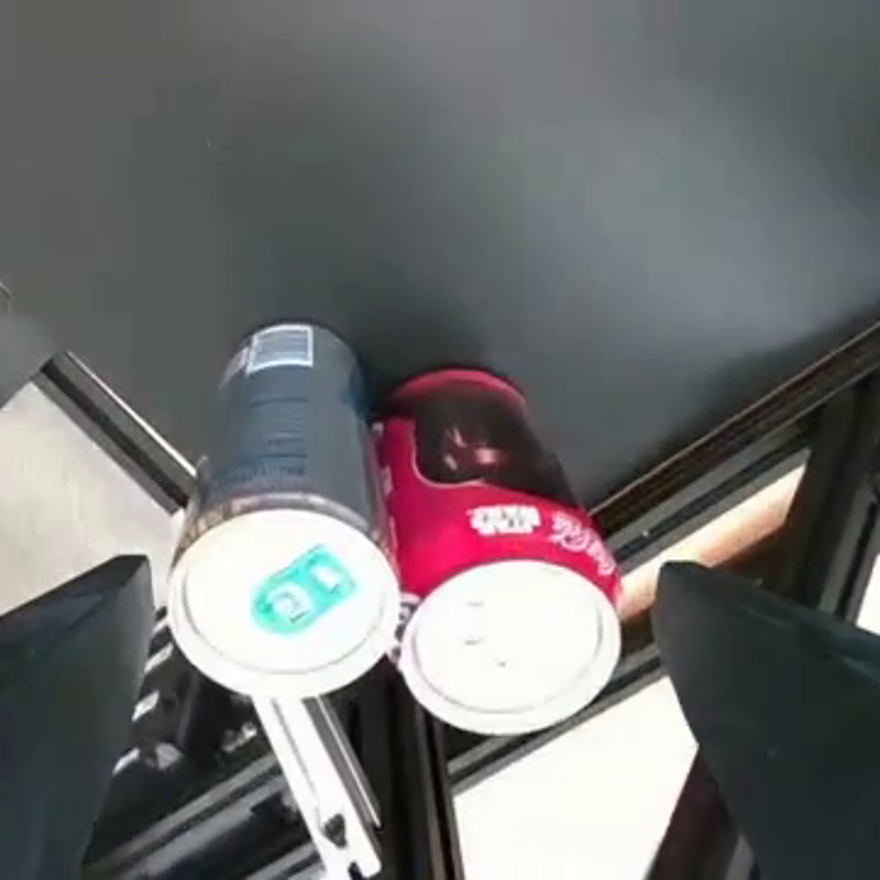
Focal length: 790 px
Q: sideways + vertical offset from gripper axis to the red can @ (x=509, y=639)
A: right by 3.2 centimeters, down by 5.1 centimeters
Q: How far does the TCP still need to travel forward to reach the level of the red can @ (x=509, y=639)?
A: approximately 6.2 centimeters
